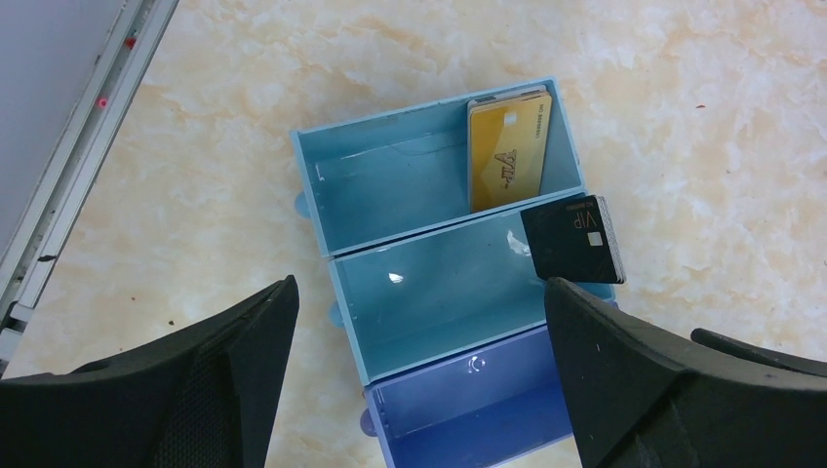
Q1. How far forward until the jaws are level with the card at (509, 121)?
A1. Around 14.5 cm.

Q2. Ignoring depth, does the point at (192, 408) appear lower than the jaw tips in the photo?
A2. Yes.

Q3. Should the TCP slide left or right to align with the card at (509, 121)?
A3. Right.

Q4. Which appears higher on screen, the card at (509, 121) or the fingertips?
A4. The card at (509, 121).

